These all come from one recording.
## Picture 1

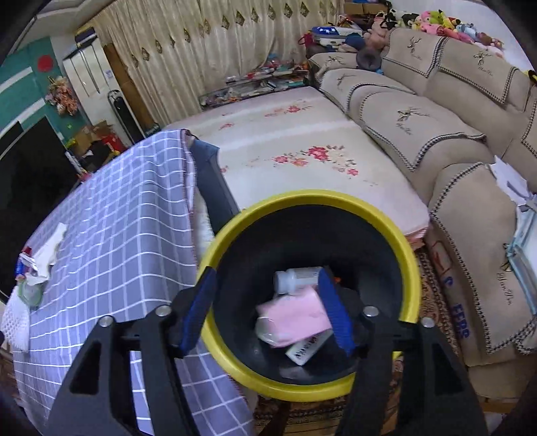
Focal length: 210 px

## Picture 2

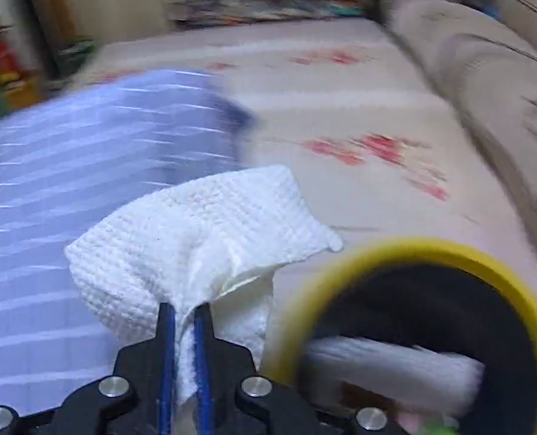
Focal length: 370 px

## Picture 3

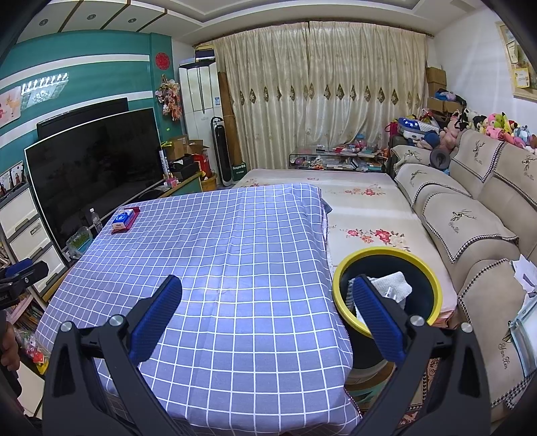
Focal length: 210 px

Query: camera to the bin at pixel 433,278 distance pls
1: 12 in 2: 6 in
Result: 1
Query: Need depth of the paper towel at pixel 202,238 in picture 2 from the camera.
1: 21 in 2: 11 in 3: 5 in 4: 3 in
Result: 3
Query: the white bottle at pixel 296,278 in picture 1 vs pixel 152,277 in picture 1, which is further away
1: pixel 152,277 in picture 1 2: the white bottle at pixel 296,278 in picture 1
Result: 2
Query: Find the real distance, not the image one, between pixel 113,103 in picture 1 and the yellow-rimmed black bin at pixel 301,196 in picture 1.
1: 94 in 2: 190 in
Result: 1
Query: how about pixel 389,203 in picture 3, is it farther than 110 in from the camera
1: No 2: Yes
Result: 1
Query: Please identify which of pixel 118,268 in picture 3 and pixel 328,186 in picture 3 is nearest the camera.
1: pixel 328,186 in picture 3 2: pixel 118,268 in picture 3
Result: 2
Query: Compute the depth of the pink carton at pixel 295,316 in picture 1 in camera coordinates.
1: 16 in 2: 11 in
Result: 2
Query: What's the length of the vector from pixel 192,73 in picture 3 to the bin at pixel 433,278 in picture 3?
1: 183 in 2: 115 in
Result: 2
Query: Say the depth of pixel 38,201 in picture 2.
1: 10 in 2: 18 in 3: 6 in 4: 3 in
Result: 1
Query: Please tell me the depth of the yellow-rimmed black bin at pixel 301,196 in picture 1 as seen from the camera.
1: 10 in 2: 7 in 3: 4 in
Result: 1
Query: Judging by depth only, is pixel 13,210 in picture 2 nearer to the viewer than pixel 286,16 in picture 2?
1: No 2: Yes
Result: 2
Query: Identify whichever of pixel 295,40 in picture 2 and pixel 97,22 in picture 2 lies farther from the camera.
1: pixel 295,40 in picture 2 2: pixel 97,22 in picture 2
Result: 2
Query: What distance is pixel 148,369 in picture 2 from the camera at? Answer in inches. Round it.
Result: 3 in
